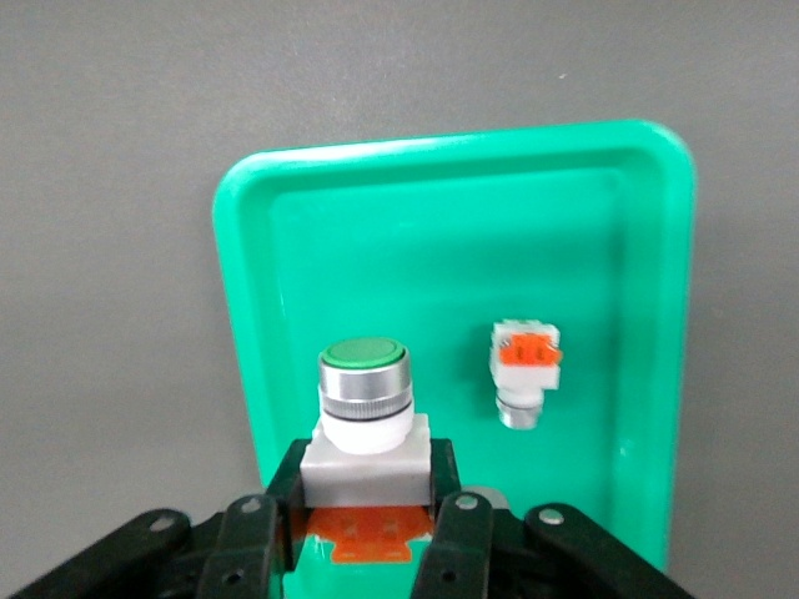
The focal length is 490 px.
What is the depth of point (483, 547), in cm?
9.4
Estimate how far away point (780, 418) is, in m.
0.323
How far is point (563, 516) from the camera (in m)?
0.107
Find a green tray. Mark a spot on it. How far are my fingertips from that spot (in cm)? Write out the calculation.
Where the fingertips would meet: pixel (372, 487), depth ~ 16.4 cm
Green tray: pixel (417, 242), depth ~ 29.6 cm
Ahead = object depth - fingertip depth = 29.6 - 16.4 = 13.2 cm
Right of the fingertips ~ 1.9 cm
Down from the fingertips ~ -10.0 cm
Total distance = sqrt(ahead**2 + right**2 + down**2) = sqrt(13.2**2 + 1.9**2 + (-10.0)**2) = 16.7 cm
